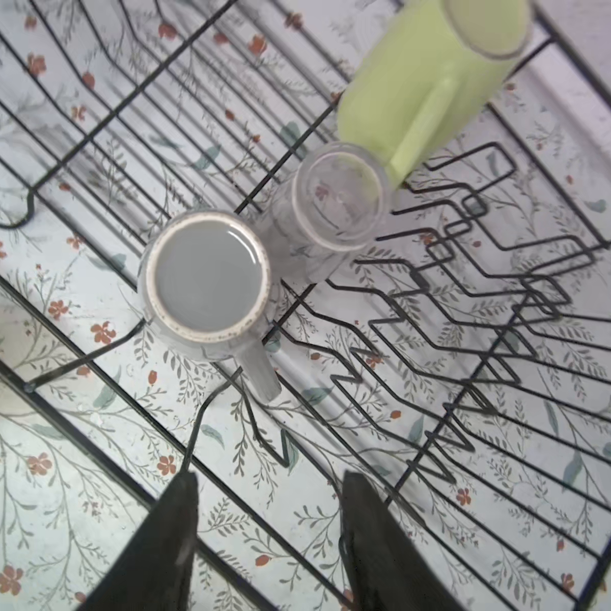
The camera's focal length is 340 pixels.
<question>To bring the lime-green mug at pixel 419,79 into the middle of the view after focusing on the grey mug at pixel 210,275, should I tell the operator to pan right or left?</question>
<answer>right</answer>
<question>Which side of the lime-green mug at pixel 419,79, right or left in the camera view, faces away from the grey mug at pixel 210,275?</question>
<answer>right</answer>
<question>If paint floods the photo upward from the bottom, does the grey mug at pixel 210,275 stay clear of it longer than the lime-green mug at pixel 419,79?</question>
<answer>no</answer>
